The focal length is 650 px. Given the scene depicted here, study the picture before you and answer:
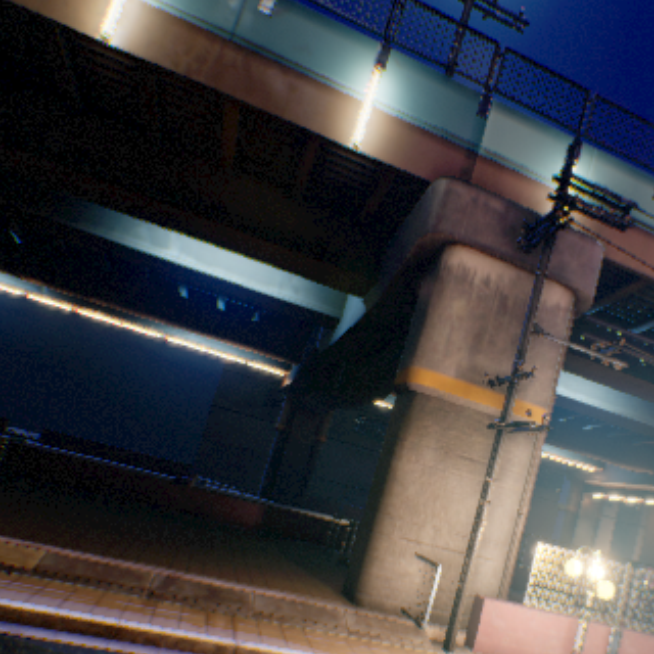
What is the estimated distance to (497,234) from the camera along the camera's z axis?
1412cm

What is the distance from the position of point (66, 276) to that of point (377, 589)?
82.8 ft

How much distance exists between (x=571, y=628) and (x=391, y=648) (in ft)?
12.8

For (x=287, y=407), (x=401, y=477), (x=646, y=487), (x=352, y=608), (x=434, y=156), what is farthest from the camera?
(x=287, y=407)

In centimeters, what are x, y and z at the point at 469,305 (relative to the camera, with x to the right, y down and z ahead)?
(310, -45, 1382)

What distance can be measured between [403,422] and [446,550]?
2814 mm

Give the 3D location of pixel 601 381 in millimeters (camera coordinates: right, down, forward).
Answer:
(9154, 1740, 20373)

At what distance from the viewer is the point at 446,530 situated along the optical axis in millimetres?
12920

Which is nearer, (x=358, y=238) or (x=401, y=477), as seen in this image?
(x=401, y=477)

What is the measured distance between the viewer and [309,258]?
18.0 meters

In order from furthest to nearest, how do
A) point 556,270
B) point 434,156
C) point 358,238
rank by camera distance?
point 358,238, point 434,156, point 556,270

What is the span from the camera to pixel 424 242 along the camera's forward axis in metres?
14.3

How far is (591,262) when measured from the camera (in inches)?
567

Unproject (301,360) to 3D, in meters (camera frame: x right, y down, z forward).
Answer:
(-1.02, 1.81, 34.17)

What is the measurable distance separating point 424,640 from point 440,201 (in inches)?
350

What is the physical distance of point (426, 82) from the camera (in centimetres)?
1536

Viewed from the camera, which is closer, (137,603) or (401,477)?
(137,603)

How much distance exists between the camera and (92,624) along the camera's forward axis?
847 centimetres

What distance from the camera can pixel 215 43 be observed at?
581 inches

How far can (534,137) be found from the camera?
1559 centimetres

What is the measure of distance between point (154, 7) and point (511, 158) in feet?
26.0

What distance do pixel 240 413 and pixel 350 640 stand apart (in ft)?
146

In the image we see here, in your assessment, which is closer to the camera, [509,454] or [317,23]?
[509,454]
